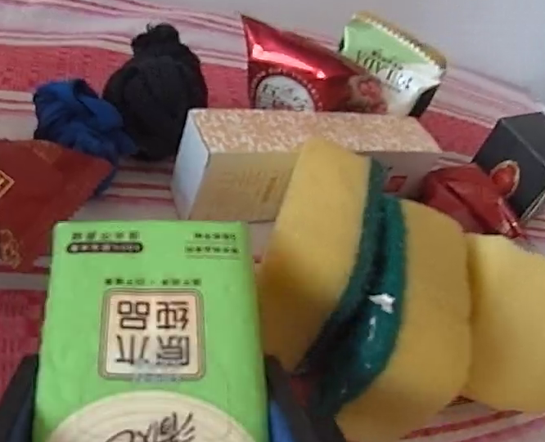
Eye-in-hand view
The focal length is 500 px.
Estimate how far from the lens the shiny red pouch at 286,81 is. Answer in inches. 8.9
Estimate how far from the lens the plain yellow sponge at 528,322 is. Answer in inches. 7.0
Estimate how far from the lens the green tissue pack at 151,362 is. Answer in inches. 4.0
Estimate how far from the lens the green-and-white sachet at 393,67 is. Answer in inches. 9.7
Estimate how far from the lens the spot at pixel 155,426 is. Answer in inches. 3.6
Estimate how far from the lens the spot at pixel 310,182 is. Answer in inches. 6.7
